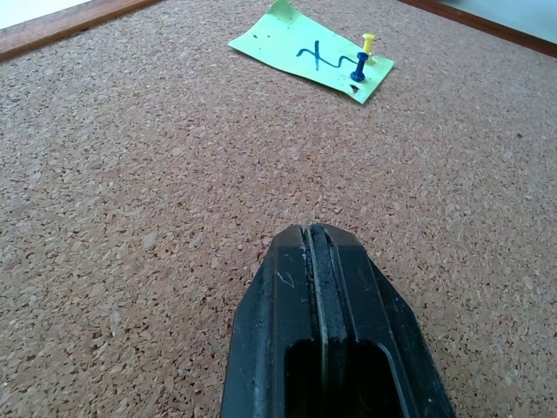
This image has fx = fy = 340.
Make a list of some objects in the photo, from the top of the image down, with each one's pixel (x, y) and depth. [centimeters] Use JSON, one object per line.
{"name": "yellow push pin", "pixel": [369, 38], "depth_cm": 17.8}
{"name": "green paper note", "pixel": [285, 39], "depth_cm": 18.6}
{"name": "blue push pin", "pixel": [358, 76], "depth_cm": 17.1}

